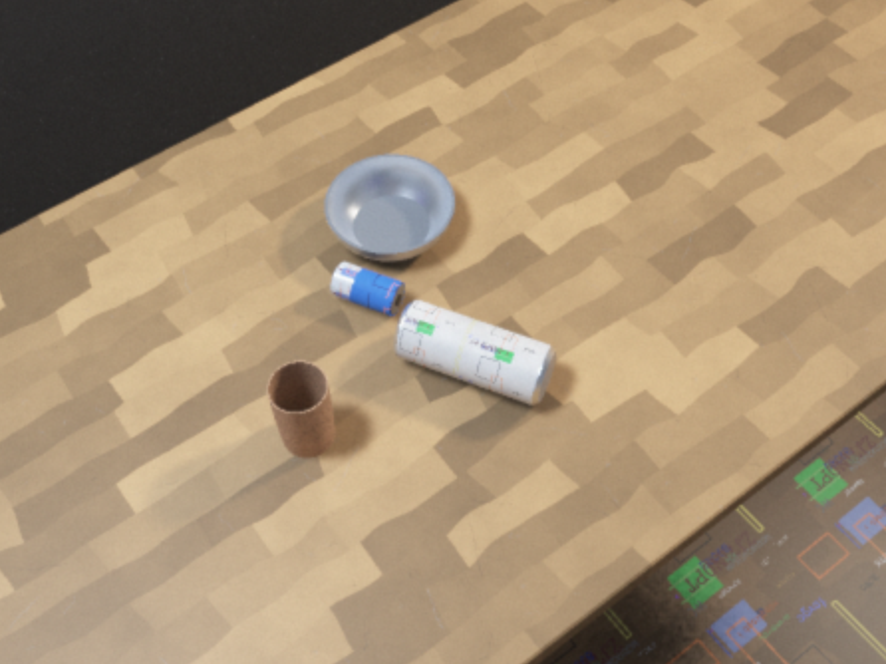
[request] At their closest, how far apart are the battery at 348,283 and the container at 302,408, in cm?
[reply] 10.8
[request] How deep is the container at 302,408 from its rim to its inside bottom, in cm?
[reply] 7.4
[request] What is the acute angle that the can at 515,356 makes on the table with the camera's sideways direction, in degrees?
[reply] 23
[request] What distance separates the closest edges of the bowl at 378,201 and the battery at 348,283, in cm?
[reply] 1.2
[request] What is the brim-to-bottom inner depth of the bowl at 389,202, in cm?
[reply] 3.4
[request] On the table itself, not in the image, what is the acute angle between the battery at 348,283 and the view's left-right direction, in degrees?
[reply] 24
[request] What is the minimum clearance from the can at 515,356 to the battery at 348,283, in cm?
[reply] 1.9
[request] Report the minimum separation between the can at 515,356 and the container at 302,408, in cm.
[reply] 7.6
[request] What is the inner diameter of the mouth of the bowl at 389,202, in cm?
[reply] 11.8
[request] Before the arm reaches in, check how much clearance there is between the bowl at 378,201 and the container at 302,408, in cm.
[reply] 15.2
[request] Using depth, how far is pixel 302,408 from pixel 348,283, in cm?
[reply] 12.5
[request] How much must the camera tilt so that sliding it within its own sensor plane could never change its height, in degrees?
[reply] 34
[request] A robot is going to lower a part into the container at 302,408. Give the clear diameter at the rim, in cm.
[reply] 4.7
